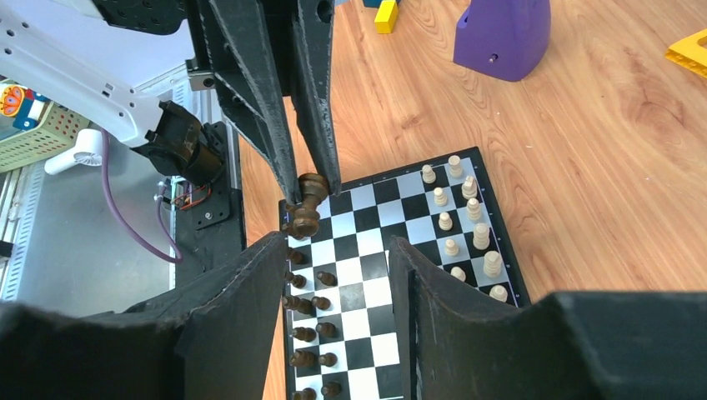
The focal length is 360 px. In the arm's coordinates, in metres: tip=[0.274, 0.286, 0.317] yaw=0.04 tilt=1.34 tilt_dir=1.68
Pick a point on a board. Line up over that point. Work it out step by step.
Board: pixel (383, 206)
Spot straight below the gripper: (420, 325)
Gap right in the picture ~ -0.032 m
Gap up in the picture ~ 0.145 m
Picture right, in the arm's axes = (cos(yaw), sin(yaw)) = (cos(0.04), sin(0.04)) = (0.999, 0.040)
Picture up, in the arm's axes = (-sin(yaw), cos(yaw)) = (-0.040, 0.999)
Move = gap right * picture right + gap up * picture up = -0.032 * (0.999, 0.040) + 0.145 * (-0.040, 0.999) = (-0.038, 0.144) m
Target = tip + move = (0.274, 0.286) + (-0.038, 0.144) = (0.236, 0.430) m
Length of the move = sqrt((-0.038)**2 + 0.144**2) = 0.149 m
Lined up before the move (within 0.02 m)? 0.149 >= 0.02, so no
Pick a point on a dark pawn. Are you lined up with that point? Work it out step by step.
Dark pawn: pixel (325, 277)
Spot straight below the gripper: (420, 325)
Gap right in the picture ~ -0.106 m
Gap up in the picture ~ 0.055 m
Picture right, in the arm's axes = (cos(yaw), sin(yaw)) = (cos(0.04), sin(0.04)) = (0.999, 0.040)
Picture up, in the arm's axes = (-sin(yaw), cos(yaw)) = (-0.040, 0.999)
Move = gap right * picture right + gap up * picture up = -0.106 * (0.999, 0.040) + 0.055 * (-0.040, 0.999) = (-0.108, 0.051) m
Target = tip + move = (0.274, 0.286) + (-0.108, 0.051) = (0.166, 0.337) m
Length of the move = sqrt((-0.108)**2 + 0.051**2) = 0.119 m
Lined up (within 0.02 m)? 0.119 >= 0.02, so no
